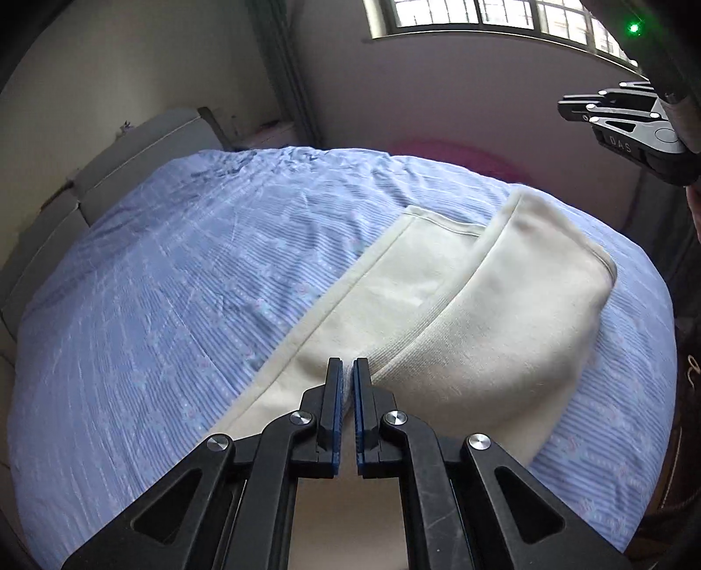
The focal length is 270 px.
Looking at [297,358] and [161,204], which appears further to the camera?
[161,204]

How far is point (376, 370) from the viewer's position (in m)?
0.119

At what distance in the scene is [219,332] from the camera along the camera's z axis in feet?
1.057

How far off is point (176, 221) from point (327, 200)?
473 millimetres

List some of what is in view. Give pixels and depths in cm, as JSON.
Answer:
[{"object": "blue striped bed sheet", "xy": [175, 285], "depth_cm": 41.3}]

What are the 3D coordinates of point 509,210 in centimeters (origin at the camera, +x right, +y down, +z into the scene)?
(17.3, -9.4, 24.1)

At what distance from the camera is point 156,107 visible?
3.438 ft

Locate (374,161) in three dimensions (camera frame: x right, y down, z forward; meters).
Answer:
(0.063, -0.329, 0.588)

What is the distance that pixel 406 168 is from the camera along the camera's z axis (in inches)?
20.97

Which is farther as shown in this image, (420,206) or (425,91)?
(425,91)

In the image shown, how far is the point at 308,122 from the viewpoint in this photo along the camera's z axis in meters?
1.537

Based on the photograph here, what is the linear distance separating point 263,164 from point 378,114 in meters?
0.907

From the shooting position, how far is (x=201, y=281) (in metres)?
0.404

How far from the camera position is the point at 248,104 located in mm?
1467

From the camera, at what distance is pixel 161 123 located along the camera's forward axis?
1.017m

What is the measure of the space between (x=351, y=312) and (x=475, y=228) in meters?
0.222

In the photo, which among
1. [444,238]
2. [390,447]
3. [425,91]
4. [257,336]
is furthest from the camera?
[425,91]

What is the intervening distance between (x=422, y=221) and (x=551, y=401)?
0.311 m
